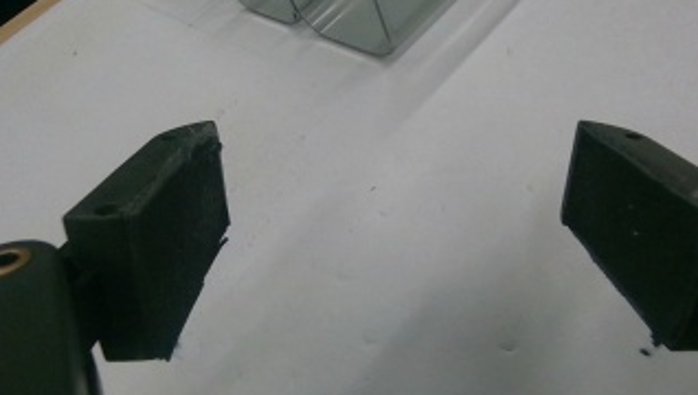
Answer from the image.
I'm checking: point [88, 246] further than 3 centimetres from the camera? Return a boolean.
true
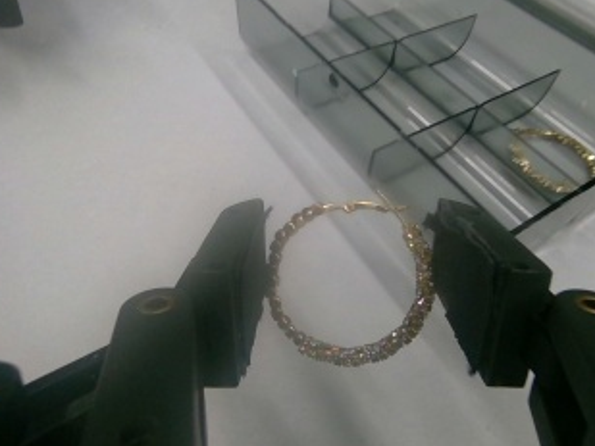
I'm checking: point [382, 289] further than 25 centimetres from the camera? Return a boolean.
false
